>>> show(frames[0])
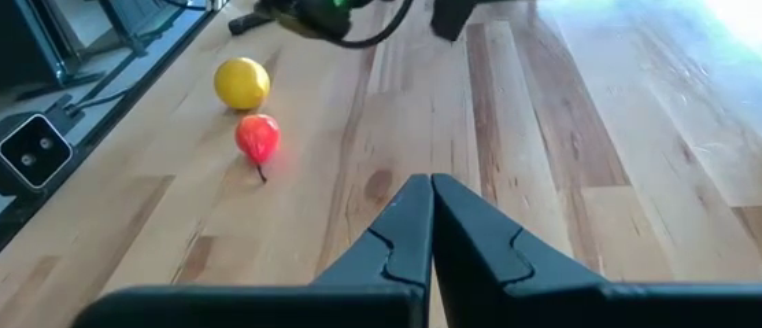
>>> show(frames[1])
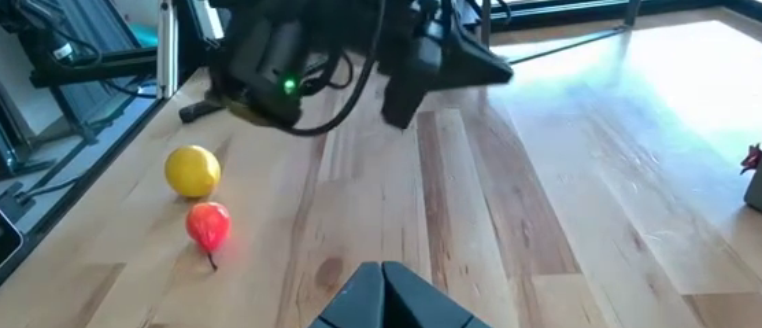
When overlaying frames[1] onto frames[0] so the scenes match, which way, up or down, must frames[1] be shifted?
Up

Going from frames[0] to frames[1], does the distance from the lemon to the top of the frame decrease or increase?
Increase

